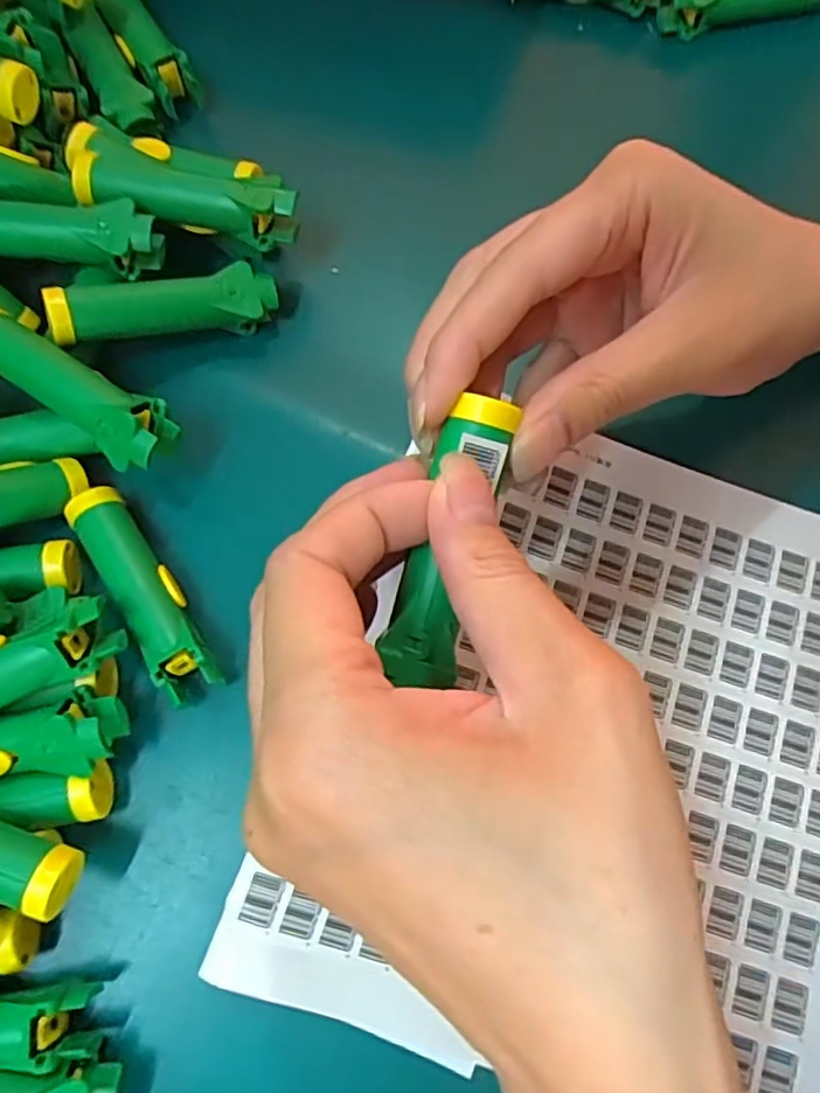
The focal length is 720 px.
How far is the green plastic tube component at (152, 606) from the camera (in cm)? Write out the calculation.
Edges: (87, 488), (189, 676)
True size ≈ 7.4 cm
Size in the image = sqrt((189 - 87)^2 + (676 - 488)^2) = 214 px
Distance from the camera = focal length * true size / size in the image = 720 * 7.4 / 214 = 24.9 cm
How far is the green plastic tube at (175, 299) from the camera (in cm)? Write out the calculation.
Edges: (46, 322), (277, 292)
True size ≈ 8.6 cm
Size in the image = sqrt((277 - 46)^2 + (322 - 292)^2) = 233 px
Distance from the camera = focal length * true size / size in the image = 720 * 8.6 / 233 = 26.6 cm
